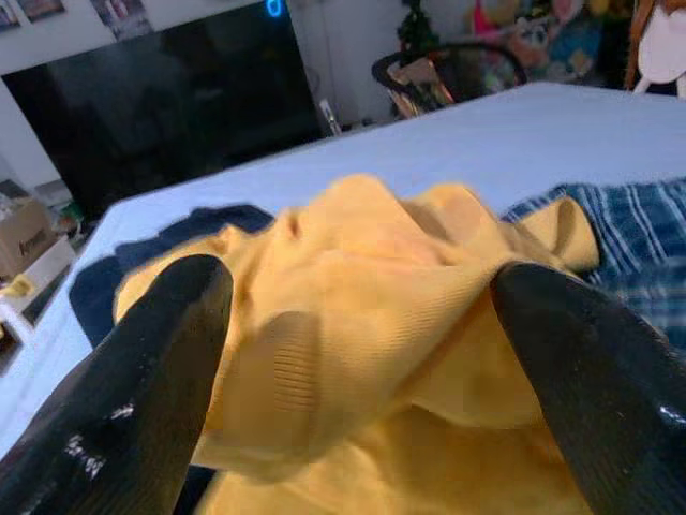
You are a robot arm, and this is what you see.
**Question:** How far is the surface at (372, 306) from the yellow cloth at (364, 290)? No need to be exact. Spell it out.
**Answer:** Six millimetres

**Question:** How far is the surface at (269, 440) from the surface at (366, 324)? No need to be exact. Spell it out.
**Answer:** Thirty-three millimetres

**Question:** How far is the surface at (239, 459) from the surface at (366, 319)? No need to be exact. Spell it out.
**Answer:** Forty-three millimetres

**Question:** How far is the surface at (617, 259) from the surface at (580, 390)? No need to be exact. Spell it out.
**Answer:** One hundred eighty-four millimetres

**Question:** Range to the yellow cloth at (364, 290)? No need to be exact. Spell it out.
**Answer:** One hundred eleven millimetres

